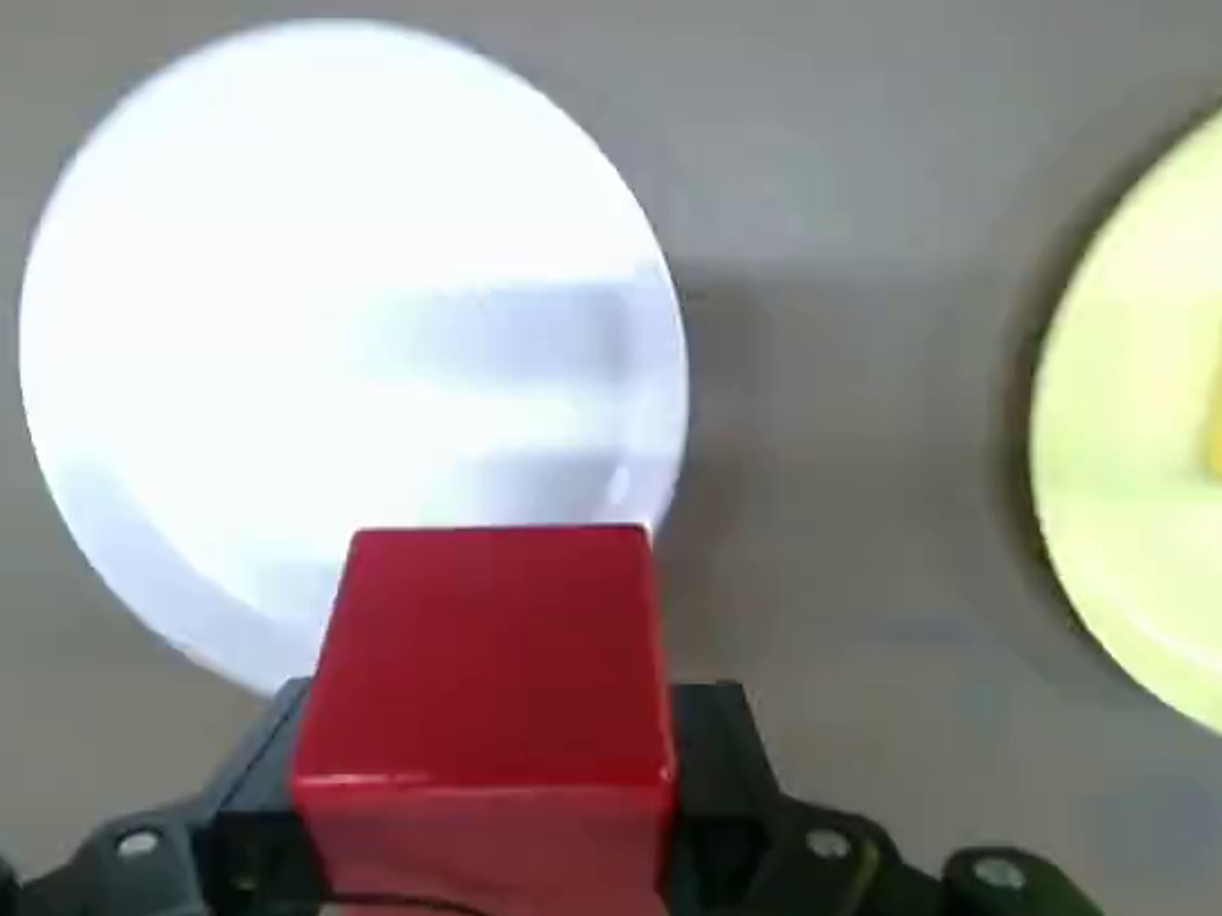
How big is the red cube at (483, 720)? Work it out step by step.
Actual span ≈ 5.4 cm
Edges: (483, 530), (483, 910)
Span in the image = 910 - 530 = 380 px
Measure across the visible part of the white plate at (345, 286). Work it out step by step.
Actual span ≈ 18.2 cm
Edges: (38, 454), (634, 200)
Span in the image = sqrt((634 - 38)^2 + (454 - 200)^2) = 648 px
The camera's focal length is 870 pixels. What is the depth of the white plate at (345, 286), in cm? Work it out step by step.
Distance from the camera = focal length * actual span / span in the image = 870 * 18.2 / 648 = 24.4 cm
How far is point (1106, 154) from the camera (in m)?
0.23
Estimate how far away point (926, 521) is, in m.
0.25
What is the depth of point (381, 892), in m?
0.11
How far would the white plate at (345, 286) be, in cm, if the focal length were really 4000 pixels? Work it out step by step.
Distance from the camera = focal length * actual span / span in the image = 4000 * 18.2 / 648 = 112.3 cm
